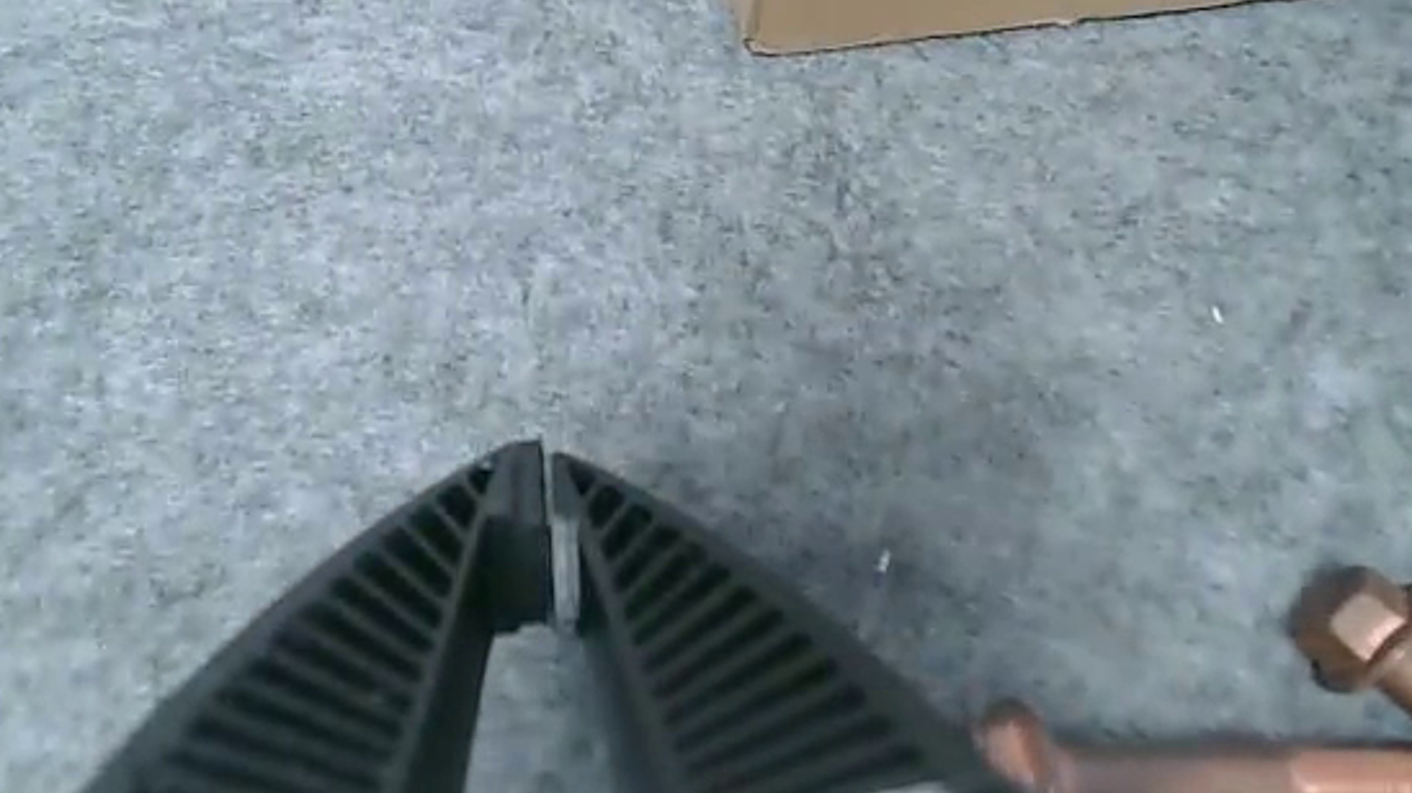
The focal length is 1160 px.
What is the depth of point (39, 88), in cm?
21.5
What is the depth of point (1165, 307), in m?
0.208
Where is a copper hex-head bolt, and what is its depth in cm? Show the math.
Location: (1361, 624)
Edge pixels: (1362, 689), (1410, 586)
Size in the image = sqrt((1410 - 1362)^2 + (689 - 586)^2) = 114 px
True size: about 1.6 cm
Distance = focal length * true size / size in the image = 1160 * 1.6 / 114 = 16.3 cm
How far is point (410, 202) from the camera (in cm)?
20.8
